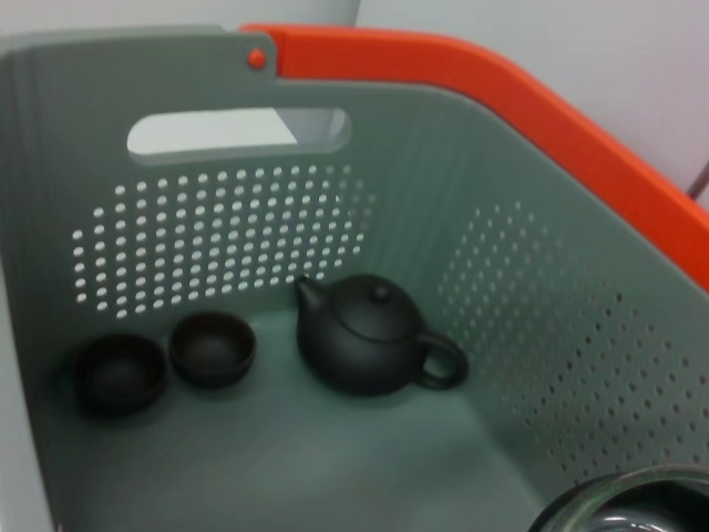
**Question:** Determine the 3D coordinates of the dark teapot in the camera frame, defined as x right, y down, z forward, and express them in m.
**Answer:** (0.003, 0.040, 0.377)

